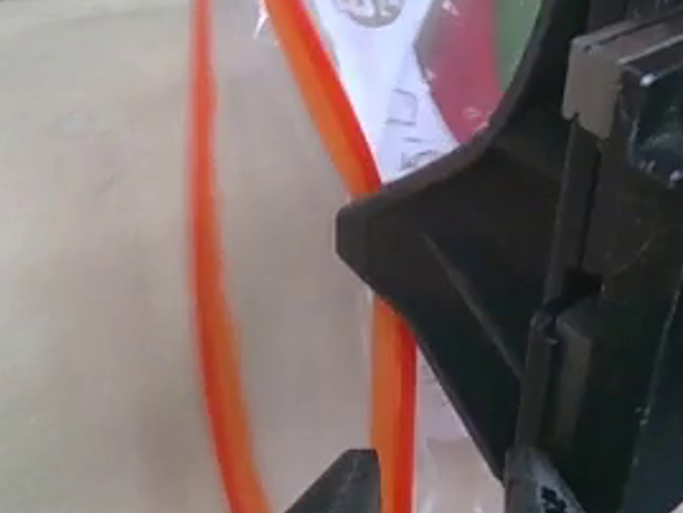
Question: If you measured from the camera, would the spot at pixel (366, 166) or the spot at pixel (488, 176) be closer?
Answer: The spot at pixel (488, 176).

Question: If you measured from the camera, would the spot at pixel (394, 191) or the spot at pixel (105, 278) be closer?
Answer: The spot at pixel (394, 191).

Question: Based on this photo, what's the distance between the spot at pixel (171, 308) and the spot at pixel (488, 176)? Round it.
Answer: 0.11 m.

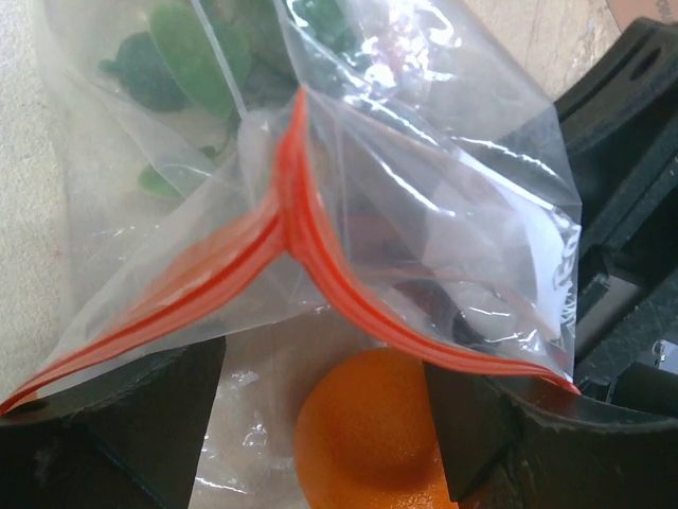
Question: If you measured from the camera, would the spot at pixel (226, 120) or the spot at pixel (411, 42) be closer?
Answer: The spot at pixel (226, 120).

Question: If you measured from the camera, would the spot at pixel (353, 356) or the spot at pixel (408, 67) be closer?
Answer: The spot at pixel (353, 356).

Question: Based on this photo, what's the distance between the spot at pixel (231, 48) and the spot at pixel (519, 224)? Round it.
Answer: 0.11 m.

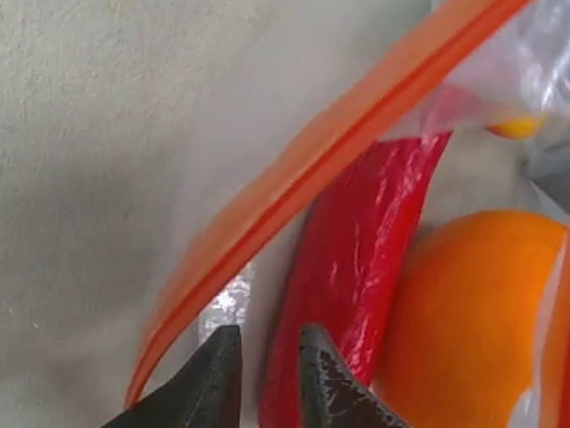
Question: If you measured from the camera, would the spot at pixel (120, 243) or the spot at pixel (308, 281) be closer?
Answer: The spot at pixel (120, 243).

Question: Based on this photo, what's the distance between the spot at pixel (497, 377) and the spot at pixel (67, 425)? Round it.
Answer: 0.11 m.

